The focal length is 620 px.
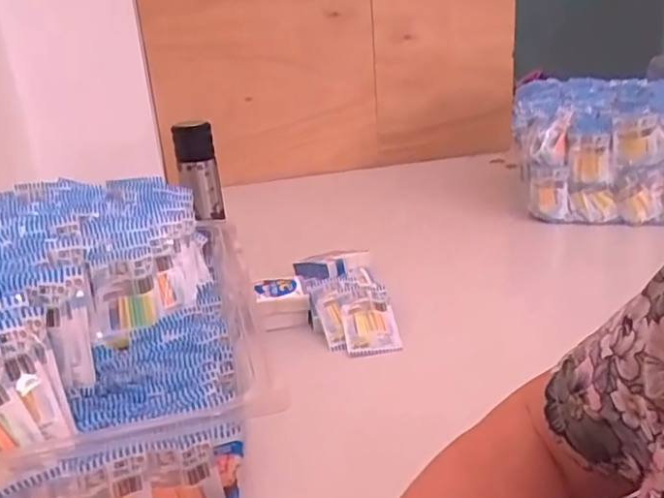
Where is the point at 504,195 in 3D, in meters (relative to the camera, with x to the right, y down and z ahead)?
(0.403, -0.126, 1.435)

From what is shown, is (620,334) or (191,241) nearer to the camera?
(620,334)

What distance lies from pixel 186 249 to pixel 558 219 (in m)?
0.703

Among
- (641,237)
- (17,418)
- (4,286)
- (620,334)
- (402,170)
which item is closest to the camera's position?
(620,334)

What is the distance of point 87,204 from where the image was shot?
710 mm

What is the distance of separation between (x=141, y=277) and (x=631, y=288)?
35.26 inches

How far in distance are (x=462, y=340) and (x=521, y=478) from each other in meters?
0.804

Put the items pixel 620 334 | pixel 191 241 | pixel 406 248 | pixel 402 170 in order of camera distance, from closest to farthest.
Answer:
pixel 620 334 < pixel 191 241 < pixel 406 248 < pixel 402 170

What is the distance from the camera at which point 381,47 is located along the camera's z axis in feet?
4.942

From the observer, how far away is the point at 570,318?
112.3cm

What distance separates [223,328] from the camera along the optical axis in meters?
0.573

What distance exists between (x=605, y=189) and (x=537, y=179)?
113 millimetres

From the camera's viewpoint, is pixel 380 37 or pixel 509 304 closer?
pixel 509 304

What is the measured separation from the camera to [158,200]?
714mm

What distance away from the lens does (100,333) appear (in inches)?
22.10

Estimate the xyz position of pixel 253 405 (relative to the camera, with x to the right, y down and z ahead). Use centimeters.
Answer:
(-5.3, 10.5, 41.6)

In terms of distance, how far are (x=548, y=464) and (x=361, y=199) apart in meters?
1.279

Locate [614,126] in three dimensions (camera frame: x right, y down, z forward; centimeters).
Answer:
(44.6, -19.4, 96.8)

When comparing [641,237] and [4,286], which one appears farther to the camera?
[641,237]

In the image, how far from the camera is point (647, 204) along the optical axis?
3.368ft

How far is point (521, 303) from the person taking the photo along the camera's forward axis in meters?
1.154

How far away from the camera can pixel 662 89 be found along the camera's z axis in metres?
1.167

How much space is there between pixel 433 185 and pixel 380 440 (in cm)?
74.0
